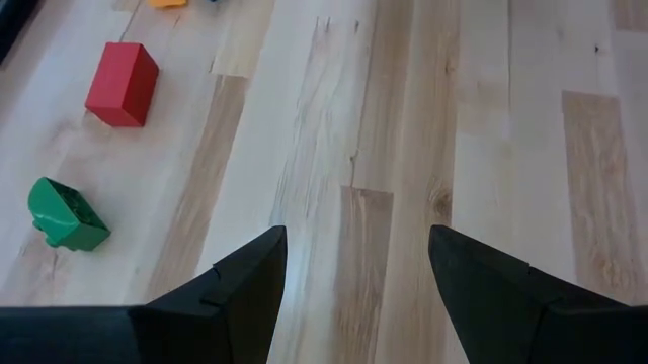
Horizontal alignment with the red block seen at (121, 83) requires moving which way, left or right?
left
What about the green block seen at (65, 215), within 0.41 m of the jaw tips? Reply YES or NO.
YES
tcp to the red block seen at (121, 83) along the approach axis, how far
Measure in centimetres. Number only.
16.2
